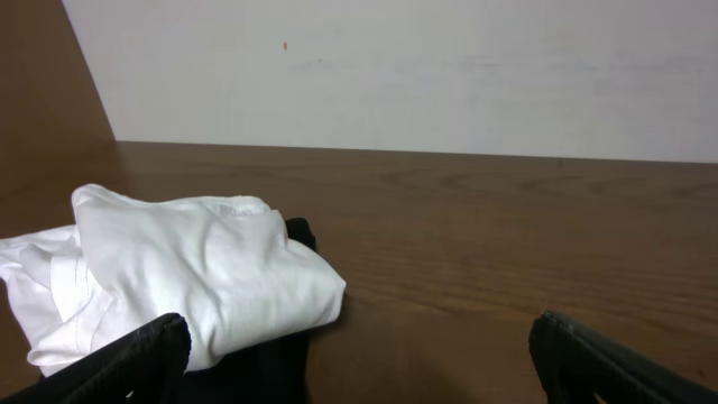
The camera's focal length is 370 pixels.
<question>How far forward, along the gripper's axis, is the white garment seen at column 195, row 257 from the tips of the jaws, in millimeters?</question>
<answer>127 mm from the fingertips.</answer>
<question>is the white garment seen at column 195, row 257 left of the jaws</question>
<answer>Yes</answer>
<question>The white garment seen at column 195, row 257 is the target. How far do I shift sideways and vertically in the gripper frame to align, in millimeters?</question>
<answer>Move the gripper 108 mm to the left and 65 mm down.</answer>
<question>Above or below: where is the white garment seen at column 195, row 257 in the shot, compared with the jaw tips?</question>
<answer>In the shot, the white garment seen at column 195, row 257 is above the jaw tips.</answer>
